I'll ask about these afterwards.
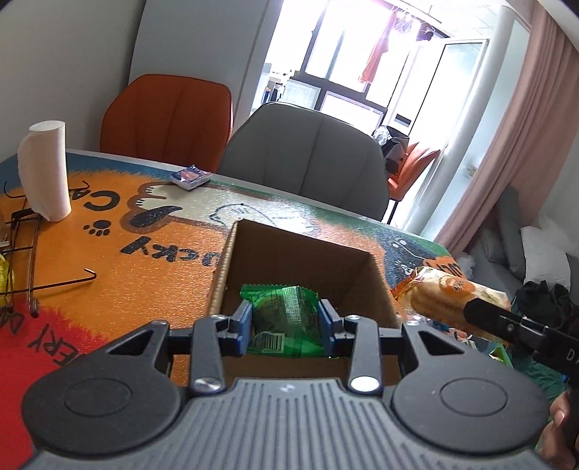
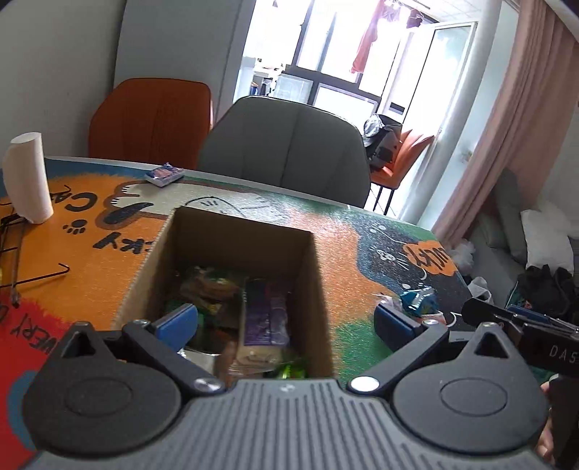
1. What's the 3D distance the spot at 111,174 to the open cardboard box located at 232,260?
15.0 inches
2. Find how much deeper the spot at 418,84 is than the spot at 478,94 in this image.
25.8 inches
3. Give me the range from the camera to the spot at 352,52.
96.1 inches
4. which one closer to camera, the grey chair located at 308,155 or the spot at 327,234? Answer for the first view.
The spot at 327,234
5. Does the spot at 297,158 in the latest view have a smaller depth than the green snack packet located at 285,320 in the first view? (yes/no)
No
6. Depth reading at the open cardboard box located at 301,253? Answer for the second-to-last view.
11.2 inches
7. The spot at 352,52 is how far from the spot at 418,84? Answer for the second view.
38.4 inches
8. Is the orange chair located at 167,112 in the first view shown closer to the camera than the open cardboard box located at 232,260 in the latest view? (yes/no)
No
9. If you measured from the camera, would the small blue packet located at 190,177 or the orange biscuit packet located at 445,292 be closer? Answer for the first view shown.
The orange biscuit packet
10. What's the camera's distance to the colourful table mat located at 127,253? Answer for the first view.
12.0 inches
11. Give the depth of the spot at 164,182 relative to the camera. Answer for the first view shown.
18.2 inches
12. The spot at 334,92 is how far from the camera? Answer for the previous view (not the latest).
107.8 inches
